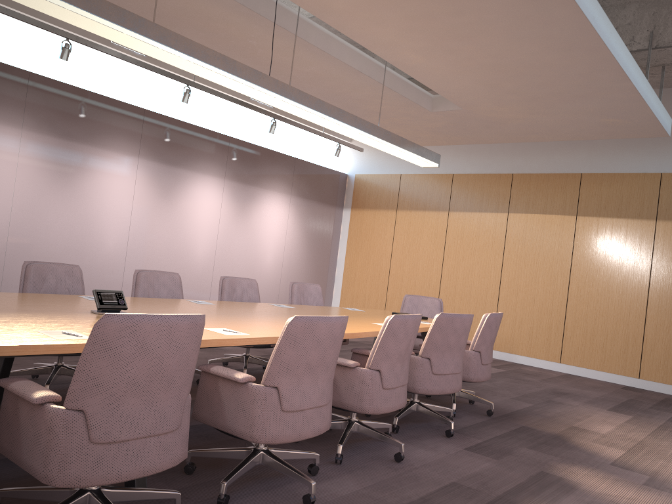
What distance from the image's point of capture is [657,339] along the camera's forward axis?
805cm

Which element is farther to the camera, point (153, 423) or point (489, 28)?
point (489, 28)

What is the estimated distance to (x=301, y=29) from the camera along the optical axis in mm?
4968

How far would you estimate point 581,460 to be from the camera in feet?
14.0

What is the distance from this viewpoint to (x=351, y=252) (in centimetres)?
1148

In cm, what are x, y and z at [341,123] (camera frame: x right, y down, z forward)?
(5, -111, 499)

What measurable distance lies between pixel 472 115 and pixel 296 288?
2832 mm

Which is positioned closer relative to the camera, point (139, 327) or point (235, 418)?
point (139, 327)

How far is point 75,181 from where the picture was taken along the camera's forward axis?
7415 millimetres

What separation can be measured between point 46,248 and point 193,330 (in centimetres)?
575

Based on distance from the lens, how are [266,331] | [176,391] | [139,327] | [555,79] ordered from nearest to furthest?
[139,327], [176,391], [266,331], [555,79]

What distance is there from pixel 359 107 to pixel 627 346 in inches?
201

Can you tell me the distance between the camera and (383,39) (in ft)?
15.7

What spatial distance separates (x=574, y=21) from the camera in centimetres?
407

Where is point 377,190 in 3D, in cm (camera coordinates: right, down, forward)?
(80, -118, 1122)

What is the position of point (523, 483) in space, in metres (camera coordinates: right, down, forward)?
(1.16, 1.44, 3.61)

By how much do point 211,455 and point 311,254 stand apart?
8026 millimetres

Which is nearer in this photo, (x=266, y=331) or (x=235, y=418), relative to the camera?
(x=235, y=418)

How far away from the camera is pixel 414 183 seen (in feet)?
35.2

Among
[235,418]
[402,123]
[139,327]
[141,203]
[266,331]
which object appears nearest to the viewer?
[139,327]

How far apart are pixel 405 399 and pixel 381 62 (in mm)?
5469

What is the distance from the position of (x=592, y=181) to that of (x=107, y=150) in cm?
697

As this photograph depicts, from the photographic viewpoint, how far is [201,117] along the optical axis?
925 centimetres
